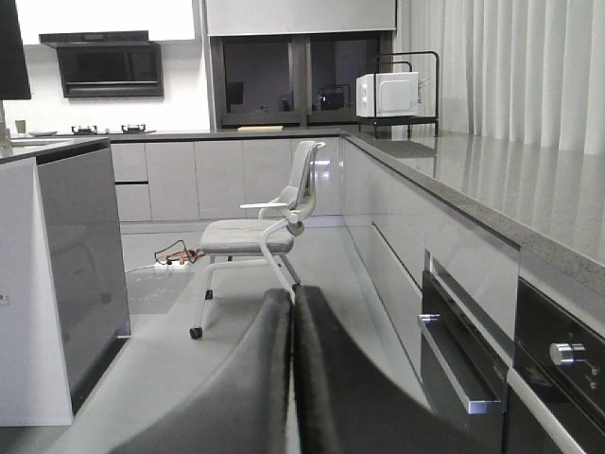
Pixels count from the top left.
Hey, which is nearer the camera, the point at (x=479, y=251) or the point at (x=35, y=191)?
The point at (x=479, y=251).

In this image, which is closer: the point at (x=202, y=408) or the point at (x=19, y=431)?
The point at (x=202, y=408).

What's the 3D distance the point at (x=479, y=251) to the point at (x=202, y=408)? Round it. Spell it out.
Ninety-seven centimetres.

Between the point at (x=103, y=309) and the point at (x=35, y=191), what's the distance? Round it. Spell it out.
Sixty-four centimetres.

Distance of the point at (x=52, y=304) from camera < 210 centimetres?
Yes.

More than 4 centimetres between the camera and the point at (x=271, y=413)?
Yes.

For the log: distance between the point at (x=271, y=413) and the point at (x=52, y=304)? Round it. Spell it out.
One hundred fifty-seven centimetres.

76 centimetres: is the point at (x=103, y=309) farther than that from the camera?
Yes.

